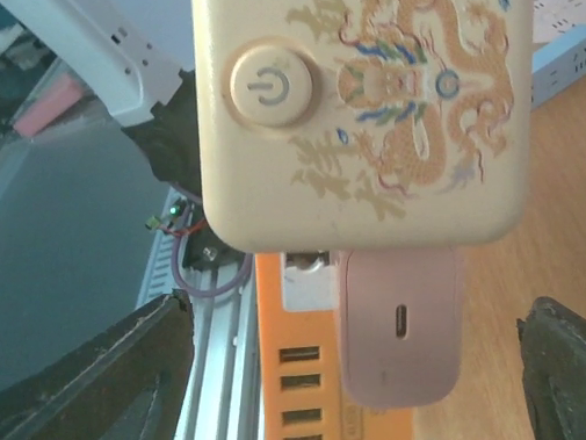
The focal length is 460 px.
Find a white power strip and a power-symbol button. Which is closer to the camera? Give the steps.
White power strip: at (564, 59), depth ≈ 44.6 cm
Power-symbol button: at (270, 79), depth ≈ 7.0 cm
Comparison: 7.0 < 44.6
Closer to the camera: power-symbol button
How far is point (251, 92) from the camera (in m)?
0.070
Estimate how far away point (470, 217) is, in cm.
7.8
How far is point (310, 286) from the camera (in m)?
0.116
